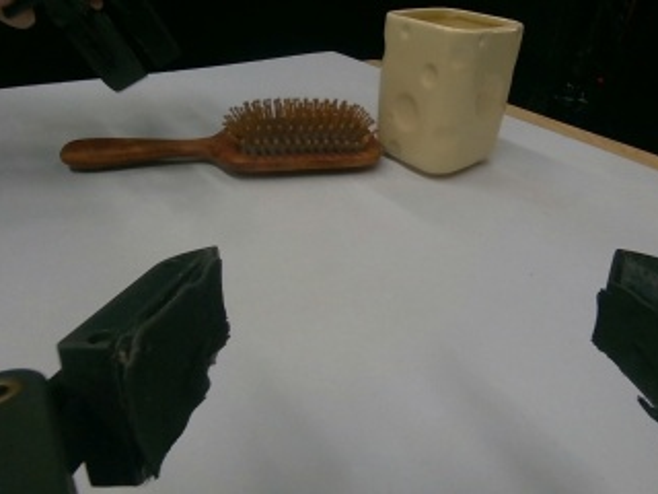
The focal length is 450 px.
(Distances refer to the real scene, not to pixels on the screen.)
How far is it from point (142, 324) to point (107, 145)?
0.324 m

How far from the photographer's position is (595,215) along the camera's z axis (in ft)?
1.031

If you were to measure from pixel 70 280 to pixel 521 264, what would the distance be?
25.4 cm

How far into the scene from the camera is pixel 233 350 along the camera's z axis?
209mm

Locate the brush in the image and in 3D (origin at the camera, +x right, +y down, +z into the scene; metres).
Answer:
(241,151), at (-0.065, -0.072, 0.341)

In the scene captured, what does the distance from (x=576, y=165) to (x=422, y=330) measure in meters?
0.264

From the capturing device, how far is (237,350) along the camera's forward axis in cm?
20.9

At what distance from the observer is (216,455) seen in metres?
0.168

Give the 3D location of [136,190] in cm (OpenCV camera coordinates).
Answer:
(-13.5, -4.0, 32.7)

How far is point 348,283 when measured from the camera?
0.814ft

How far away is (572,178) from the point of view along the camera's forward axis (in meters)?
0.361

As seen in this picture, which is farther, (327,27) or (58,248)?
(327,27)

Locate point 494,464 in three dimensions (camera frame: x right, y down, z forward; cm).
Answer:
(6.3, 8.2, 16.4)

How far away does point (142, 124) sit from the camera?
0.428 metres

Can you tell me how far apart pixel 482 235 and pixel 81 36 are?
266 mm

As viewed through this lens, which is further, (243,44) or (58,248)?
(243,44)

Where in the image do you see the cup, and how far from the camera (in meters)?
(449, 87), 0.305 meters

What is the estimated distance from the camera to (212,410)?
183mm

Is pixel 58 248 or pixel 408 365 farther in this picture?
pixel 58 248
